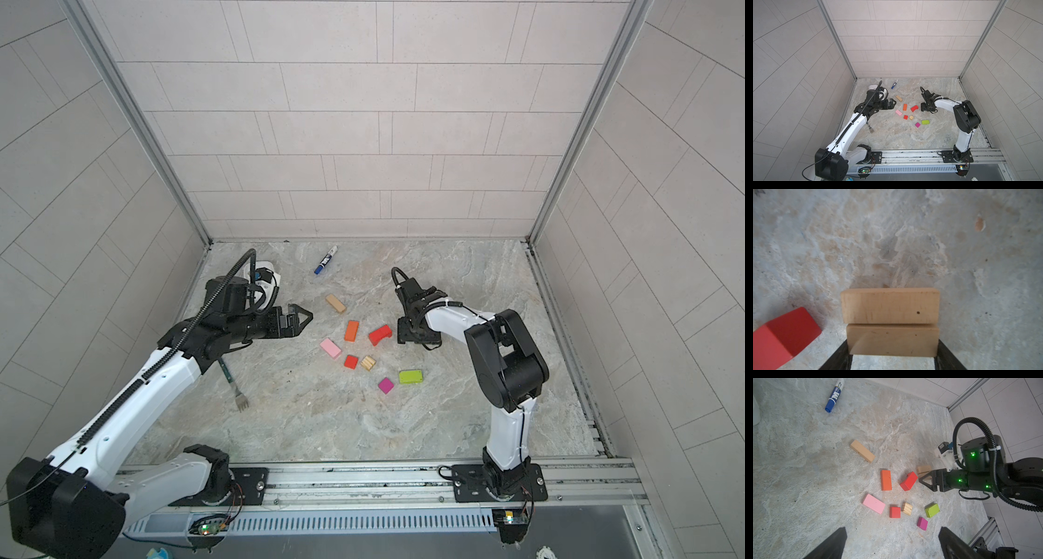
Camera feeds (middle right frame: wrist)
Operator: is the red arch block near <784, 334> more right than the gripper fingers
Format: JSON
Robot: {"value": false}
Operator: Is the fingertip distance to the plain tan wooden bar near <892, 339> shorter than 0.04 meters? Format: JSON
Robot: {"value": true}
